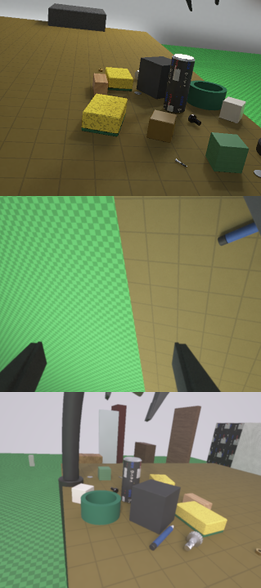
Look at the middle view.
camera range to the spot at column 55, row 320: 181.2 cm.
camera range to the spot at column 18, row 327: 215.6 cm.
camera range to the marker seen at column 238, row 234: 27.5 cm.
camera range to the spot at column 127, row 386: 214.1 cm.
